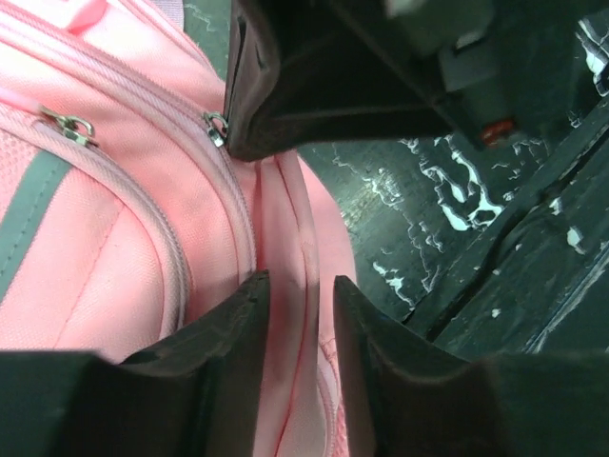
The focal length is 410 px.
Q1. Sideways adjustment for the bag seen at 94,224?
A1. Left: 6.2 centimetres

